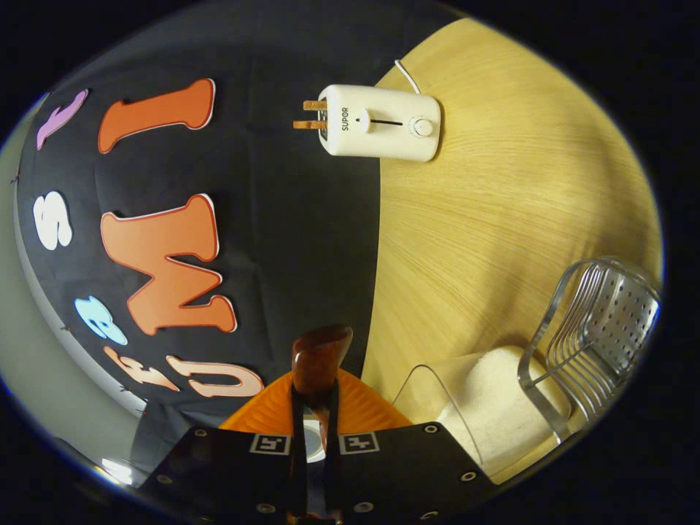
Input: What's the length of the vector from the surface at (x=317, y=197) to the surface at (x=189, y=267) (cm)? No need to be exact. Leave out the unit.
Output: 32
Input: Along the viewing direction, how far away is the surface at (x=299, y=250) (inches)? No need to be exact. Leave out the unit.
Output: 19
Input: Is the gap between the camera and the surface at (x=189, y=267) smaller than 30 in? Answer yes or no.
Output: Yes.
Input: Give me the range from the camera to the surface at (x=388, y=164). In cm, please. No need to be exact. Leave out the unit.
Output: 47
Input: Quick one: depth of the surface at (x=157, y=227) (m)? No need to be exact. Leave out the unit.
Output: 0.35
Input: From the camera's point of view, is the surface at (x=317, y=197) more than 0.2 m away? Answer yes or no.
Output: Yes.
